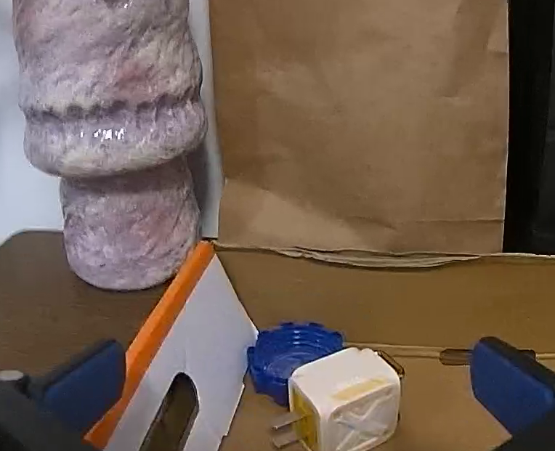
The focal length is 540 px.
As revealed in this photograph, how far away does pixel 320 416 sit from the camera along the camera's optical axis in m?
0.218

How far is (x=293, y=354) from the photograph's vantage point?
280 millimetres

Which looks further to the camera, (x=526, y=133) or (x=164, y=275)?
(x=164, y=275)

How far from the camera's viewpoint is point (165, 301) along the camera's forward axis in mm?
241

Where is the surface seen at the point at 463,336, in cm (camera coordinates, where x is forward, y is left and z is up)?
(29.6, -10.7, -6.5)

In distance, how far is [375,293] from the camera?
0.962 ft

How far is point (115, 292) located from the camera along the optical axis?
386mm

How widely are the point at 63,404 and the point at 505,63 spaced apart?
32.2 cm

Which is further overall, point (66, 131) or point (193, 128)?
point (193, 128)

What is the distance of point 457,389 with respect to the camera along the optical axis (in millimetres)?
277

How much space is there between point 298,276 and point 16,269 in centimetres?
26.4

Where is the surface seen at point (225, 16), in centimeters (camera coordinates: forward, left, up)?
(35.9, 3.7, 14.6)

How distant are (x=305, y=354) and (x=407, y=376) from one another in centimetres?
6.1

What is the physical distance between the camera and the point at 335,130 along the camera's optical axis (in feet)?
1.157

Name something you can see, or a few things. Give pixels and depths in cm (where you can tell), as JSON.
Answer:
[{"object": "orange cardboard box", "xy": [187, 291], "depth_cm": 25.6}, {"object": "brown paper bag", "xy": [361, 73], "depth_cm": 33.5}, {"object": "blue ridged cap", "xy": [296, 360]}, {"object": "cream plug adapter", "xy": [346, 411], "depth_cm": 22.3}]

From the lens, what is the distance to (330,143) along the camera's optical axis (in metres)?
0.357

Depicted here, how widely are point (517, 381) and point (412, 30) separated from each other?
26.6cm

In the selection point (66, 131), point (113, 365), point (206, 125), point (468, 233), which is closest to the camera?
point (113, 365)
